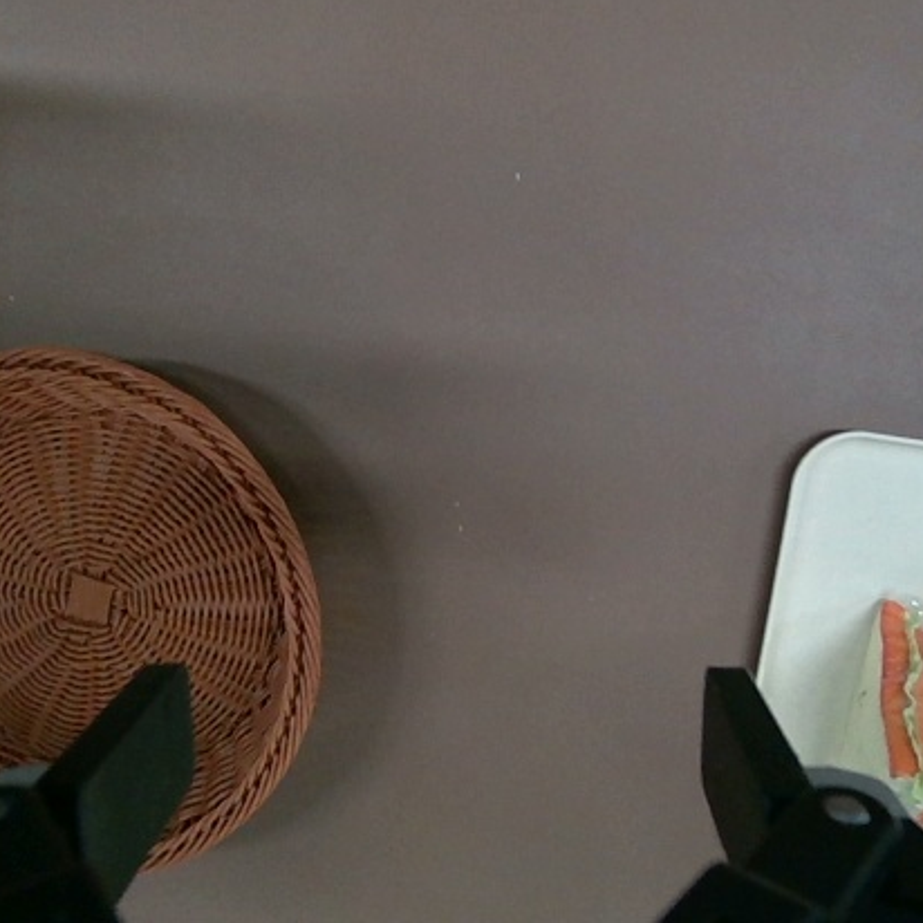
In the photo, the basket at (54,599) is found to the left of the gripper.
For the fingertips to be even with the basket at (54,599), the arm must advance 0.32 metres.
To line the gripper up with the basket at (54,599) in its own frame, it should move 0.26 metres to the left and 0.12 metres down.
